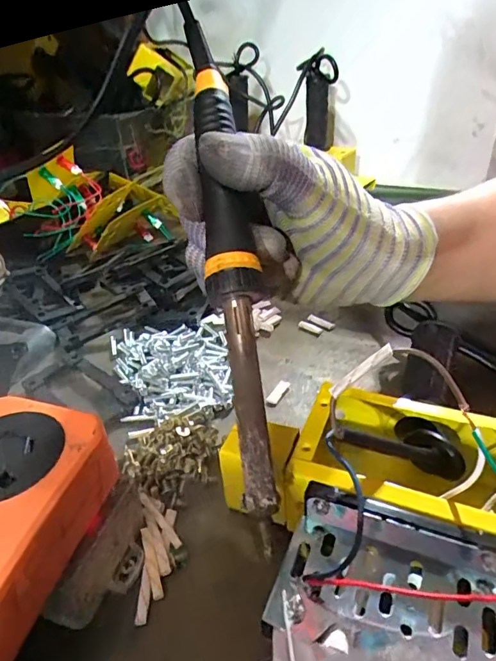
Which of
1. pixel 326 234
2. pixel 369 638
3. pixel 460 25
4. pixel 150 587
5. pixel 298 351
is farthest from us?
pixel 460 25

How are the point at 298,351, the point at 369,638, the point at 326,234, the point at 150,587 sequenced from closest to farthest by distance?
the point at 369,638, the point at 150,587, the point at 326,234, the point at 298,351

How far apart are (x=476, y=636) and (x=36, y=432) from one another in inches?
6.63

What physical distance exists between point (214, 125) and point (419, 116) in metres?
0.48

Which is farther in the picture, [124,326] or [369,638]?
[124,326]

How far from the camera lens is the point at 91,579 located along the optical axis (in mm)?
174

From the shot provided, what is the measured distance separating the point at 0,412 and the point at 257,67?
0.59 m

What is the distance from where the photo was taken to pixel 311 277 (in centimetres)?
24.2

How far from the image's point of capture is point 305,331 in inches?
13.83

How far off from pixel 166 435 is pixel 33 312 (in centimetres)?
17.5

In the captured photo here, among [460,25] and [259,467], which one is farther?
[460,25]

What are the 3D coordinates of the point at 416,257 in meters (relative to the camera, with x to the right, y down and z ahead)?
(0.091, -0.040, 0.246)

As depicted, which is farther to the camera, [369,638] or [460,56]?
[460,56]

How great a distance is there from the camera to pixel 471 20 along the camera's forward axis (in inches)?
20.55

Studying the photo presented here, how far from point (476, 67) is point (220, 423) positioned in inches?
21.15

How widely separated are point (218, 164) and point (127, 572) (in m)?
0.17

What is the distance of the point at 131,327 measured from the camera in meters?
0.35

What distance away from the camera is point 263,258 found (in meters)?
0.21

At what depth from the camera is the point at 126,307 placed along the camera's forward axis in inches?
14.37

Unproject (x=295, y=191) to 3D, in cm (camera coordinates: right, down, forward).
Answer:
(2.1, -6.1, 20.0)

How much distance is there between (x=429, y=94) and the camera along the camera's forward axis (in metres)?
0.56

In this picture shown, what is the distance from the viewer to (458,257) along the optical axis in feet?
0.89

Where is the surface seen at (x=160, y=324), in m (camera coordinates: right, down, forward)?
(-0.069, -0.005, 0.358)
